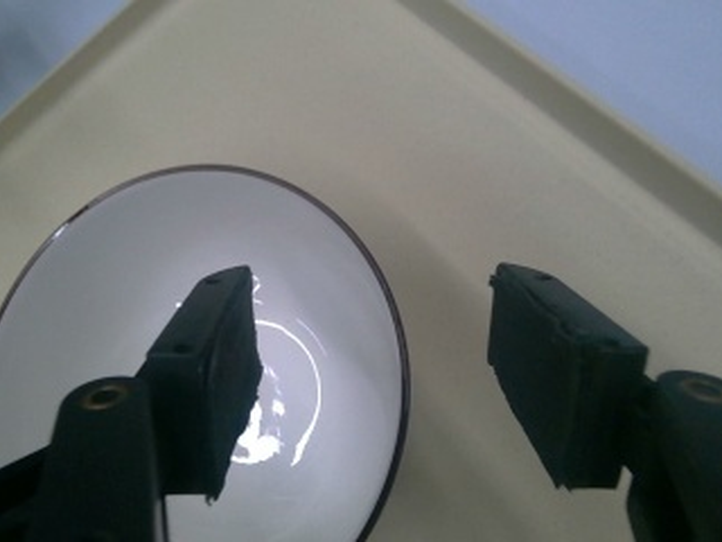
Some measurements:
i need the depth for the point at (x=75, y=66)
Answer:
23.0 centimeters
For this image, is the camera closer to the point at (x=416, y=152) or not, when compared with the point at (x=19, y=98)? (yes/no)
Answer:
yes
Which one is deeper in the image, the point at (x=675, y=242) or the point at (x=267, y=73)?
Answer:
the point at (x=267, y=73)
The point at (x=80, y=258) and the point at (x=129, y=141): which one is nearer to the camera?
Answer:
the point at (x=80, y=258)
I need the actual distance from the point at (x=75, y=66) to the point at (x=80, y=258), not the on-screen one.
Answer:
14.3 centimeters
